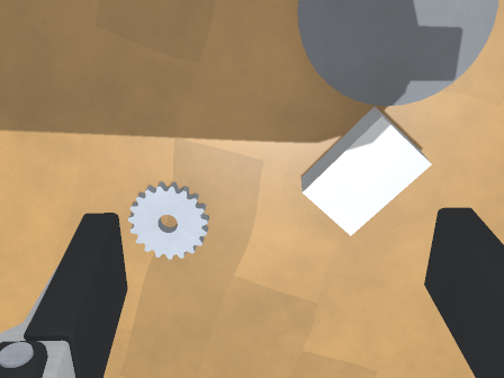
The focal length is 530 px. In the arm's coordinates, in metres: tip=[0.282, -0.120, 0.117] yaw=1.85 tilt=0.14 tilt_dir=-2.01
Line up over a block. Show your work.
Block: pixel (363, 171)
Going straight down, the gripper lands at: (283, 90)
Gap right in the image ≈ 0.045 m
Gap up in the image ≈ -0.039 m
Image right, in the arm's axes = (cos(yaw), sin(yaw)) = (cos(1.85), sin(1.85)) = (-0.276, 0.961)
Image up, in the arm's axes = (-sin(yaw), cos(yaw)) = (-0.961, -0.276)
Move = gap right * image right + gap up * image up = 0.045 * (-0.276, 0.961) + (-0.039) * (-0.961, -0.276) = (0.025, 0.054) m
Goal = tip + move = (0.282, -0.120) + (0.025, 0.054) = (0.307, -0.066) m
Distance to move = sqrt(0.025^2 + 0.054^2) = 0.060 m
Lined up before moving (within 0.02 m)? 0.060 >= 0.02, so no
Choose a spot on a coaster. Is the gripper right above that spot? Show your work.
Coaster: pixel (394, 38)
Going straight down, the gripper lands at: (283, 90)
Gap right in the image ≈ 0.058 m
Gap up in the image ≈ 0.028 m
Image right, in the arm's axes = (cos(yaw), sin(yaw)) = (cos(1.85), sin(1.85)) = (-0.276, 0.961)
Image up, in the arm's axes = (-sin(yaw), cos(yaw)) = (-0.961, -0.276)
Move = gap right * image right + gap up * image up = 0.058 * (-0.276, 0.961) + 0.028 * (-0.961, -0.276) = (-0.043, 0.048) m
Goal = tip + move = (0.282, -0.120) + (-0.043, 0.048) = (0.239, -0.072) m
Distance to move = sqrt((-0.043)^2 + 0.048^2) = 0.064 m
Lined up (within 0.02 m)? 0.064 >= 0.02, so no
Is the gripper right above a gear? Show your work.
Gear: pixel (174, 207)
Going straight down, the gripper lands at: (283, 90)
Gap right in the image ≈ -0.064 m
Gap up in the image ≈ -0.070 m
Image right, in the arm's axes = (cos(yaw), sin(yaw)) = (cos(1.85), sin(1.85)) = (-0.276, 0.961)
Image up, in the arm's axes = (-sin(yaw), cos(yaw)) = (-0.961, -0.276)
Move = gap right * image right + gap up * image up = -0.064 * (-0.276, 0.961) + (-0.070) * (-0.961, -0.276) = (0.085, -0.042) m
Goal = tip + move = (0.282, -0.120) + (0.085, -0.042) = (0.367, -0.162) m
Distance to move = sqrt(0.085^2 + (-0.042)^2) = 0.095 m
Lined up (within 0.02 m)? 0.095 >= 0.02, so no
